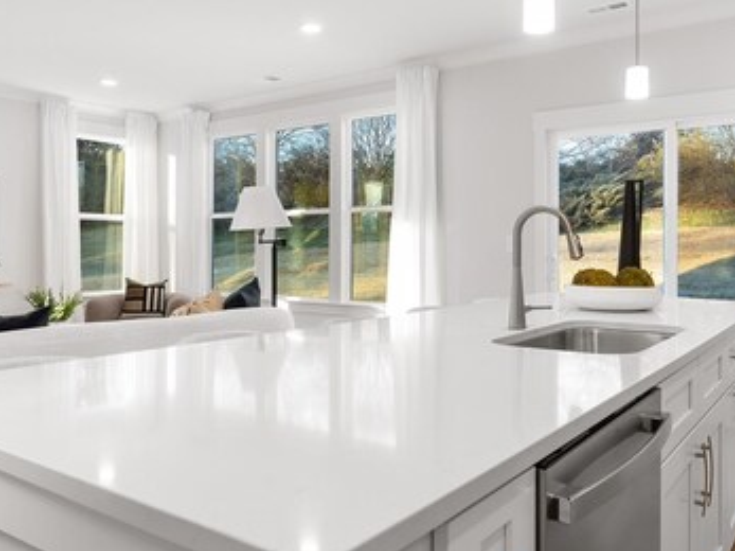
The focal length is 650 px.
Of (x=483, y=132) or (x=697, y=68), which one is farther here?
(x=483, y=132)

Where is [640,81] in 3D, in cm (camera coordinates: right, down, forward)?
(125, -89, 285)

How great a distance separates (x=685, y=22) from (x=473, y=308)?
2702 millimetres

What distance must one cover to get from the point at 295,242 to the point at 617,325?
4769 mm

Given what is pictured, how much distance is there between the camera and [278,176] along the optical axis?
6.63 m

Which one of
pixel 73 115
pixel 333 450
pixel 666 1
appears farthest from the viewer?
pixel 73 115

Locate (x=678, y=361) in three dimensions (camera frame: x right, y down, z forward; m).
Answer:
(0.67, 0.18, 1.35)

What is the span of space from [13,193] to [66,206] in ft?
1.51

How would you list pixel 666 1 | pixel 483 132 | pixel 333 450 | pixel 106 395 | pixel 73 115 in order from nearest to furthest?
pixel 333 450, pixel 106 395, pixel 666 1, pixel 483 132, pixel 73 115

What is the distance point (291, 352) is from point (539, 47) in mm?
3867

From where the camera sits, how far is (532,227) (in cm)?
469

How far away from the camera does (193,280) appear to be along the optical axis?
23.4 feet

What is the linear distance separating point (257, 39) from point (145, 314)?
2.58m

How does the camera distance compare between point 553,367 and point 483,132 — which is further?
point 483,132

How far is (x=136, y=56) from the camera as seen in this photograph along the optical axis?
533 centimetres

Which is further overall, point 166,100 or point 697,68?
point 166,100

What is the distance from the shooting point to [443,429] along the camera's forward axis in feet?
2.90

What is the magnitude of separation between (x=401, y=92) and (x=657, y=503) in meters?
4.56

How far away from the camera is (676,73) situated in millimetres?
3972

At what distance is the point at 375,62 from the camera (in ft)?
17.7

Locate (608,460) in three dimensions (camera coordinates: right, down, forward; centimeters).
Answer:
(38, 29, 101)

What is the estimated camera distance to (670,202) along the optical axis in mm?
4107

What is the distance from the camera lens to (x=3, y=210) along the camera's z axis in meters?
6.54
